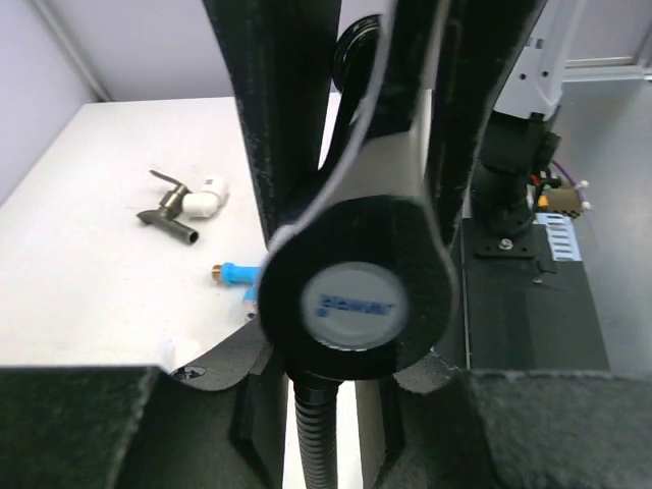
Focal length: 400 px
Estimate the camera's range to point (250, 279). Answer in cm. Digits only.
48.7
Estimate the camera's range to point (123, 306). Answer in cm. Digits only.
50.7
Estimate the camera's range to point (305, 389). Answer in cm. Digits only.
8.0
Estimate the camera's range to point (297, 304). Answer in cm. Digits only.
6.9
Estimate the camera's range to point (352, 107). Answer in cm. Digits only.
8.4
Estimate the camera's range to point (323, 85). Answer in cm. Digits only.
8.3
